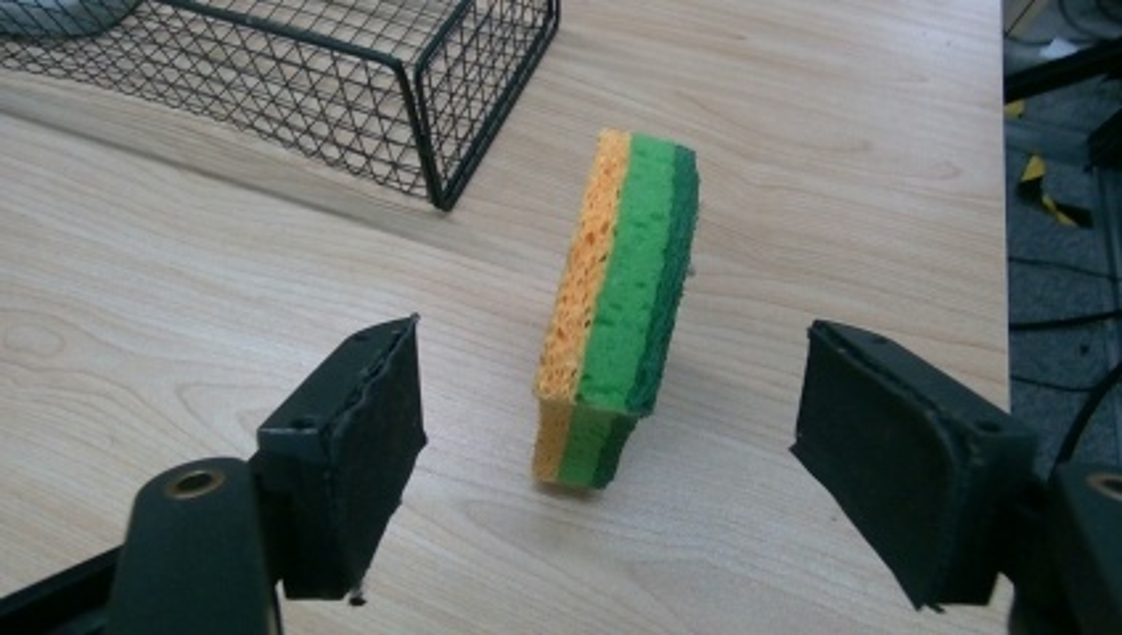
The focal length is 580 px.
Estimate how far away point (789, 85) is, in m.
0.30
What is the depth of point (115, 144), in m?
0.27
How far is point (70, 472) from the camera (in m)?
0.20
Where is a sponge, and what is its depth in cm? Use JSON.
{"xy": [623, 305], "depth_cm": 12.2}
